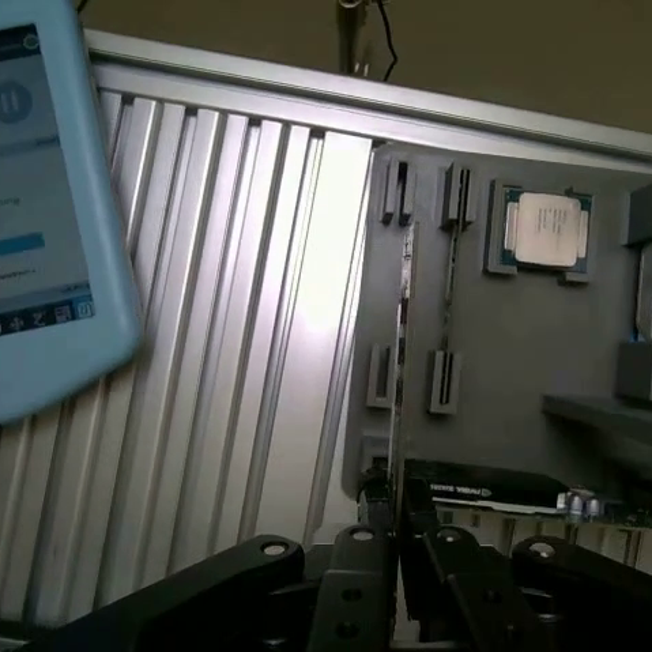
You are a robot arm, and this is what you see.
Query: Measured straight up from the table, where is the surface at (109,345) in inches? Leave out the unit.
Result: 1.5
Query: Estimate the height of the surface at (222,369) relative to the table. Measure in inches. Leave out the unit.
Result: 0.0
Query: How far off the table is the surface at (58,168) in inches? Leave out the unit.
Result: 1.7
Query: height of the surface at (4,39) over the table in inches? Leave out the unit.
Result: 1.9
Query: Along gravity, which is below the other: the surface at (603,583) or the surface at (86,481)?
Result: surface at (86,481)
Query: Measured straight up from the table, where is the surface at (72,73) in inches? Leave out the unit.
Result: 1.9
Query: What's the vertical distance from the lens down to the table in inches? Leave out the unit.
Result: 12.8
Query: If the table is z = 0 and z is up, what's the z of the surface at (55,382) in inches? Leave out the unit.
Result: 1.5
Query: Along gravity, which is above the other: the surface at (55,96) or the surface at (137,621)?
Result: surface at (137,621)
